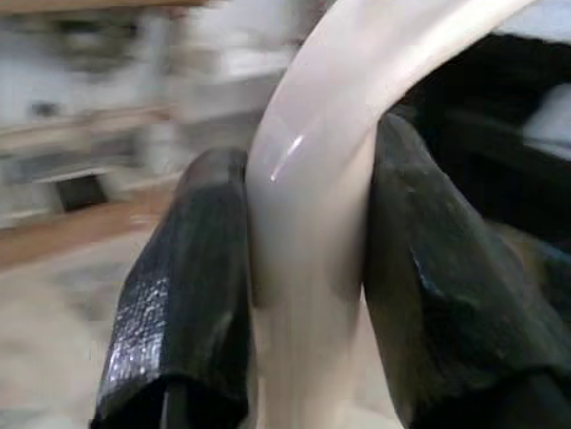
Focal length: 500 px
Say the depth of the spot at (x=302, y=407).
9.7 cm from the camera.
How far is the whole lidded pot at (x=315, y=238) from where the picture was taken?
I can't spot any whole lidded pot.
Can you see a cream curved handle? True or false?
true
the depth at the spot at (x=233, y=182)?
7.8 cm or so.
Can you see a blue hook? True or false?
false
